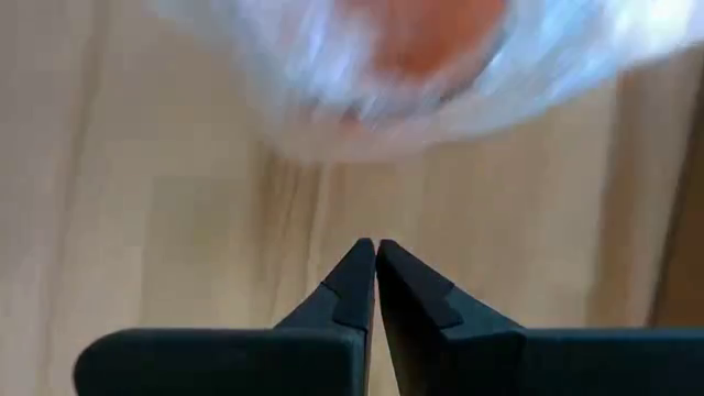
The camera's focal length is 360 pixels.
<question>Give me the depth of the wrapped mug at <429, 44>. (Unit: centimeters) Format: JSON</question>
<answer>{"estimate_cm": 20}</answer>
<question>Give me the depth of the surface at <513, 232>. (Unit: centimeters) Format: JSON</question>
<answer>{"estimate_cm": 22}</answer>
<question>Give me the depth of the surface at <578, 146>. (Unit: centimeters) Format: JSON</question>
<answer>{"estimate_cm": 22}</answer>
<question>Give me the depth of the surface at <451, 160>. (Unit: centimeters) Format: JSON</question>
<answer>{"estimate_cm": 21}</answer>
